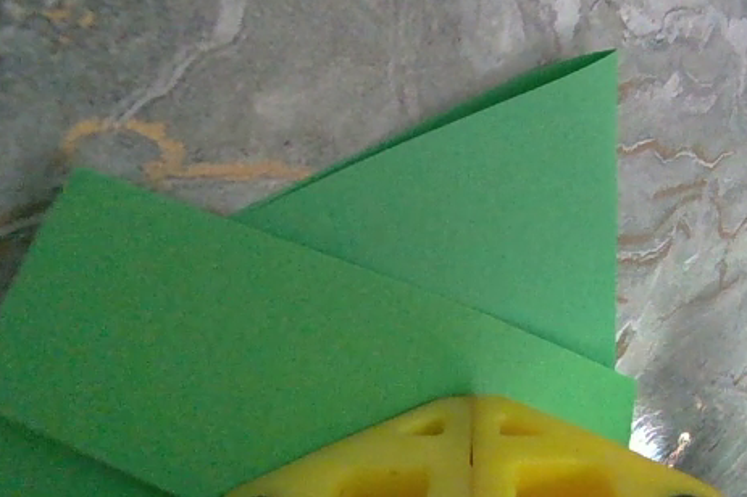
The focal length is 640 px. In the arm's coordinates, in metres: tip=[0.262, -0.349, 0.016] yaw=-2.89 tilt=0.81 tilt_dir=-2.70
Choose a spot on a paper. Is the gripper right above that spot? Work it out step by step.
Paper: pixel (338, 275)
Spot straight below the gripper: (457, 426)
Error right in the image: about -0.022 m
Error up in the image: about 0.032 m
Image right, in the arm's axes = (cos(yaw), sin(yaw)) = (cos(-2.89), sin(-2.89)) = (-0.969, -0.249)
Image up, in the arm's axes = (-sin(yaw), cos(yaw)) = (0.249, -0.969)
Move = error right * image right + error up * image up = -0.022 * (-0.969, -0.249) + 0.032 * (0.249, -0.969) = (0.029, -0.026) m
Goal = tip + move = (0.262, -0.349) + (0.029, -0.026) = (0.291, -0.375) m
Distance to move = sqrt(0.029^2 + (-0.026)^2) = 0.039 m
Lined up (within 0.02 m)? 0.039 >= 0.02, so no
